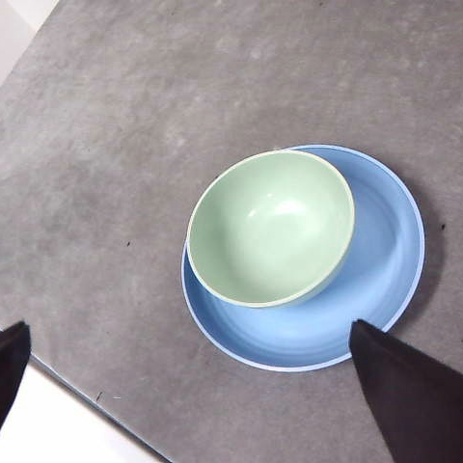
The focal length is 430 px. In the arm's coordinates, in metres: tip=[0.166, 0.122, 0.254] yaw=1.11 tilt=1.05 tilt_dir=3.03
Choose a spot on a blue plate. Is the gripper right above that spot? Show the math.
Blue plate: at (303, 337)
Going straight down, the gripper lands at: (368, 443)
Error right in the image ≈ -0.030 m
Error up in the image ≈ 0.074 m
Image right, in the arm's axes = (cos(yaw), sin(yaw)) = (cos(1.11), sin(1.11)) = (0.445, 0.896)
Image up, in the arm's axes = (-sin(yaw), cos(yaw)) = (-0.896, 0.445)
Move = error right × image right + error up × image up = -0.030 × (0.445, 0.896) + 0.074 × (-0.896, 0.445) = (-0.080, 0.006) m
New position = tip + move = (0.166, 0.122) + (-0.080, 0.006) = (0.086, 0.128) m
Length of the move = √((-0.080)² + 0.006²) = 0.080 m
Lined up (within 0.02 m)? 0.080 ≥ 0.02, so no
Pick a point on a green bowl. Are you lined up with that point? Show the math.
Green bowl: at (271, 231)
Going straight down, the gripper lands at: (368, 443)
Error right in the image ≈ -0.043 m
Error up in the image ≈ 0.174 m
Image right, in the arm's axes = (cos(yaw), sin(yaw)) = (cos(1.11), sin(1.11)) = (0.445, 0.896)
Image up, in the arm's axes = (-sin(yaw), cos(yaw)) = (-0.896, 0.445)
Move = error right × image right + error up × image up = -0.043 × (0.445, 0.896) + 0.174 × (-0.896, 0.445) = (-0.175, 0.039) m
New position = tip + move = (0.166, 0.122) + (-0.175, 0.039) = (-0.009, 0.161) m
Length of the move = √((-0.175)² + 0.039²) = 0.179 m
Lined up (within 0.02 m)? 0.179 ≥ 0.02, so no
